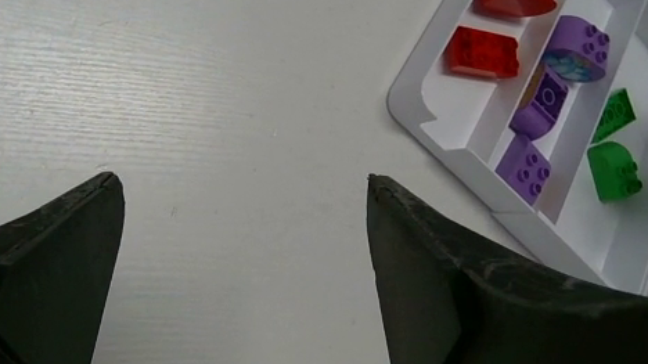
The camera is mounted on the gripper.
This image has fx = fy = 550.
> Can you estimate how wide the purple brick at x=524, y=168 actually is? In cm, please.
Around 3.7 cm.
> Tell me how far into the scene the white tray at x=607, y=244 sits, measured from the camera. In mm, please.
Around 475 mm.
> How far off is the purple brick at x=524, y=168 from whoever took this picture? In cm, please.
Around 41.0 cm.
